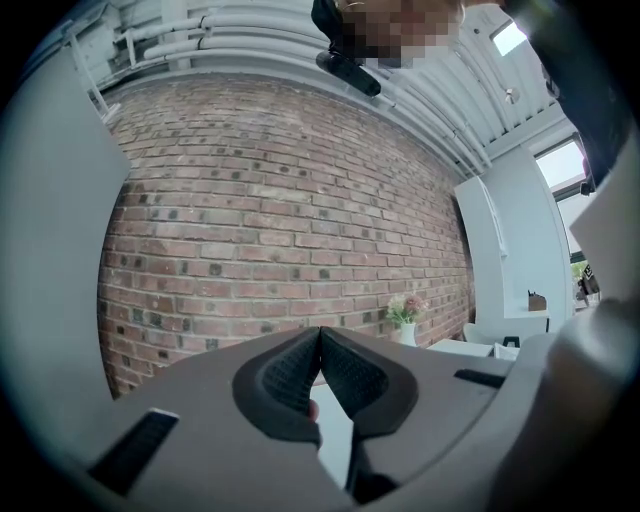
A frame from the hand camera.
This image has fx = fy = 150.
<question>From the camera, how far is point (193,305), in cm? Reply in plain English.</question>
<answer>It's roughly 38.7 cm from the lens.</answer>
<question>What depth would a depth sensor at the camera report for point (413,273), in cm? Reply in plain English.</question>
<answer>About 74.6 cm from the camera.</answer>
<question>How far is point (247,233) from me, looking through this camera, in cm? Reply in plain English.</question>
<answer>Point (247,233) sits about 49.4 cm away.</answer>
